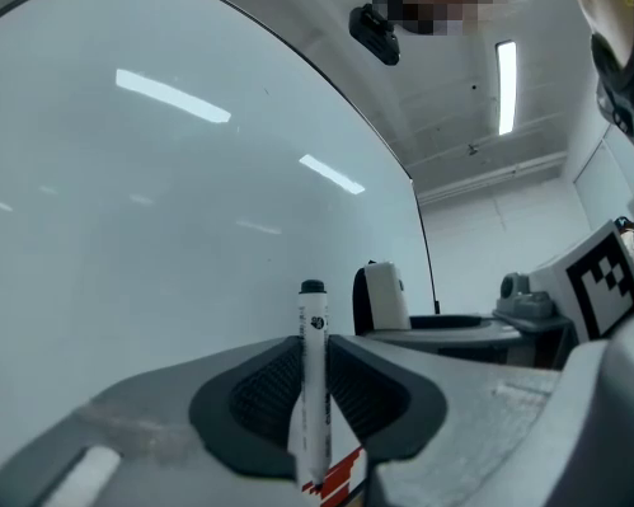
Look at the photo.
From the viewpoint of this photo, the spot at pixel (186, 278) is 12.5 centimetres away.
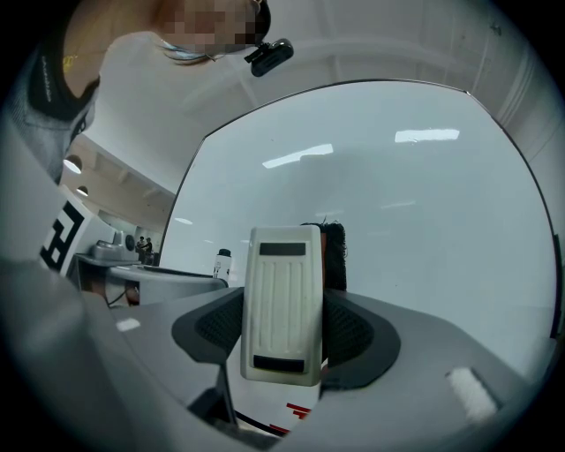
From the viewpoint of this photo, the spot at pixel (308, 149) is 24.2 centimetres away.
